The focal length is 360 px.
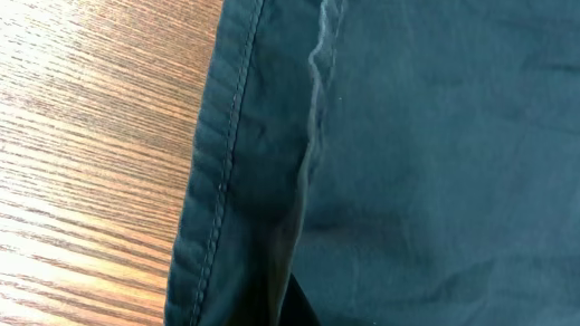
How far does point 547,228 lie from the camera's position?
7.48 inches

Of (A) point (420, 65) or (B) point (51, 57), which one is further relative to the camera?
(A) point (420, 65)

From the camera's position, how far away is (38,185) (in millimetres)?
130

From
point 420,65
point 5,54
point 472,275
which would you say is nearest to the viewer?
point 5,54

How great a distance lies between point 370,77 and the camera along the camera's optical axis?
0.503 feet

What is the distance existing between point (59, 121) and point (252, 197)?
77mm

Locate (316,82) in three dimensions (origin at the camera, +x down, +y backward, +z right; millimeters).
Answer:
(-33, -147, 11)

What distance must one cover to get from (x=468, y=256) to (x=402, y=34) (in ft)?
0.361

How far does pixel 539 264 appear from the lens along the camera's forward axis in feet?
0.630

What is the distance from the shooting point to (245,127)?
0.466 ft

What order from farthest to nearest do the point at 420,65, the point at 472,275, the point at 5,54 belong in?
1. the point at 472,275
2. the point at 420,65
3. the point at 5,54

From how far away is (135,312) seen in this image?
148 millimetres

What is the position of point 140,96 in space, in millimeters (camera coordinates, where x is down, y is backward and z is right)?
(-25, -134, -57)

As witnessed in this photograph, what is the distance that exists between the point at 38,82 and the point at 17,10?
0.024 metres

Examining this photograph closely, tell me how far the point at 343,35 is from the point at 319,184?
0.062m

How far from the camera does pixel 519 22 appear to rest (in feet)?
0.542

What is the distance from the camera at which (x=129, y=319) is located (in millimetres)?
148

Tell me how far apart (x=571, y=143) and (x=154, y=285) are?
208 mm

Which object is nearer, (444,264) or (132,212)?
(132,212)

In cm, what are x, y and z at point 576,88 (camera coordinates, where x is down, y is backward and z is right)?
(-3.6, -17.8, 13.8)

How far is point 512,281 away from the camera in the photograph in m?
0.189

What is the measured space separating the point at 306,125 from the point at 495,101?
92 mm
